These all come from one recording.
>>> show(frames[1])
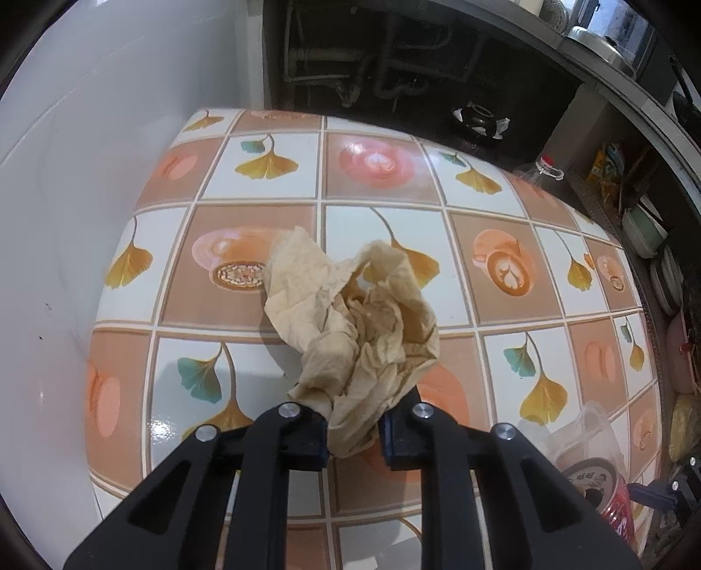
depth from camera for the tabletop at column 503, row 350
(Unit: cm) about 15.3 cm
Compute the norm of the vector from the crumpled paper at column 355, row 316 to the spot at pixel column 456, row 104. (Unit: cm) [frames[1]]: about 116.0 cm
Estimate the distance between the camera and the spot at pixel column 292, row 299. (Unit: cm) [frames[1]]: about 11.2 cm
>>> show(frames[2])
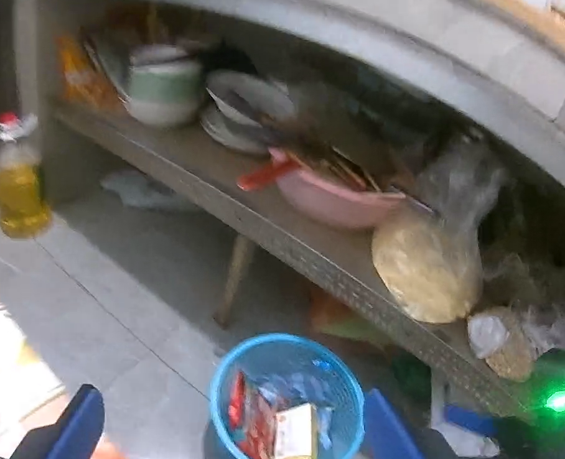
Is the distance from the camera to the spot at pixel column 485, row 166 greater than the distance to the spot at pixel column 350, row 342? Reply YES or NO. NO
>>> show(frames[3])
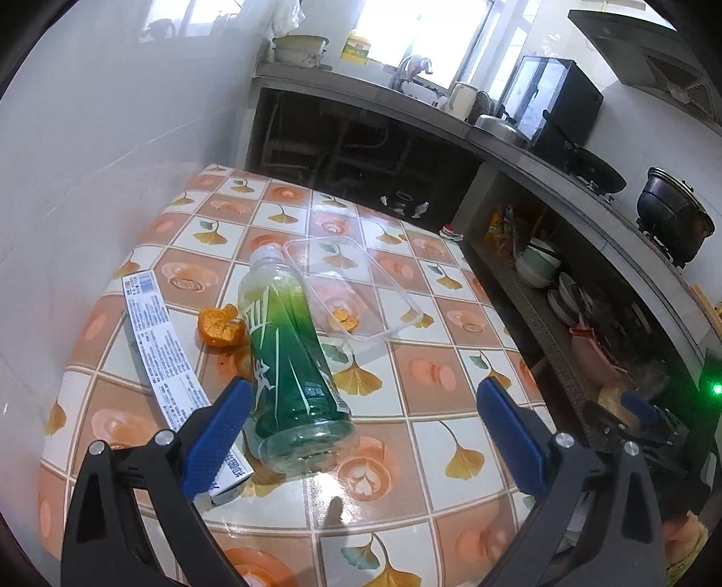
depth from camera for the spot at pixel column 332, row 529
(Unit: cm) about 14.9 cm
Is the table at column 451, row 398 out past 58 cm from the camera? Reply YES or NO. NO
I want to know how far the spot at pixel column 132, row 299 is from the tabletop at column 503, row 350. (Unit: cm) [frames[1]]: about 24.1 cm
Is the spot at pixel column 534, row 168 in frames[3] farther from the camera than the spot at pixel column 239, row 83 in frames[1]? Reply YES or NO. YES
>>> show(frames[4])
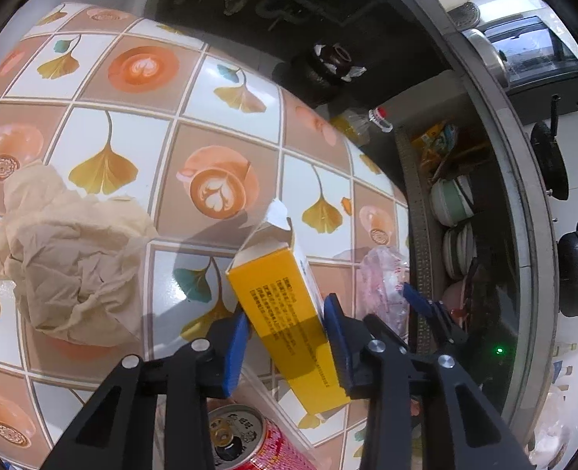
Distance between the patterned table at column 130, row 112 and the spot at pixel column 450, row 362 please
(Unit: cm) about 24.3 cm
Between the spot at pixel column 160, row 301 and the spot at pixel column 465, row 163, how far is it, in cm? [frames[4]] about 111.8 cm
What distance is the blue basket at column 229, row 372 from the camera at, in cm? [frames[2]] about 56.3 cm
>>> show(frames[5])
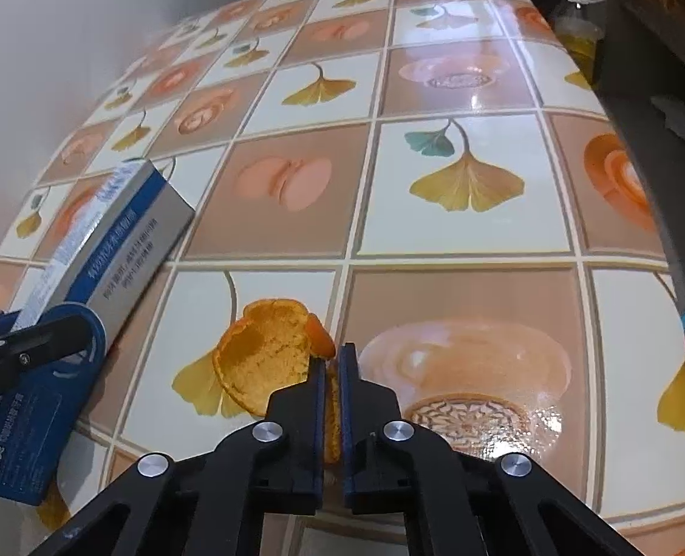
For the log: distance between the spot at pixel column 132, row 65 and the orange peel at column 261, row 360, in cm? about 58.2 cm
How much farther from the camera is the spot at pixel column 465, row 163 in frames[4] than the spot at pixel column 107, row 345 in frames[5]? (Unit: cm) 61.4 cm
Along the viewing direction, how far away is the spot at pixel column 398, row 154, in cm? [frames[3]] about 133.1 cm
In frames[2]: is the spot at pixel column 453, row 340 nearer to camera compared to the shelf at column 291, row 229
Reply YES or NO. YES
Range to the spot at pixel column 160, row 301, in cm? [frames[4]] about 13.5 cm
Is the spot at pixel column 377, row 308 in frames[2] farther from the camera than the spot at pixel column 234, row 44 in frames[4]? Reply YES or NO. NO
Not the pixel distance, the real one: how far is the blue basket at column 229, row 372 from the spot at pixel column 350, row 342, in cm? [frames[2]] about 36.5 cm
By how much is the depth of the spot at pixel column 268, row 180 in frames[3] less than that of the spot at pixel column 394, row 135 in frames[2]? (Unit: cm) 18.8 cm
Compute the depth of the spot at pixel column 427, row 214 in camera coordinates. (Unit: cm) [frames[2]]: about 55.0 cm
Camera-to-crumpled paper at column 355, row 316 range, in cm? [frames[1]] about 9.3 cm
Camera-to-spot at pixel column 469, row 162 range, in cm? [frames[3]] about 121.3 cm
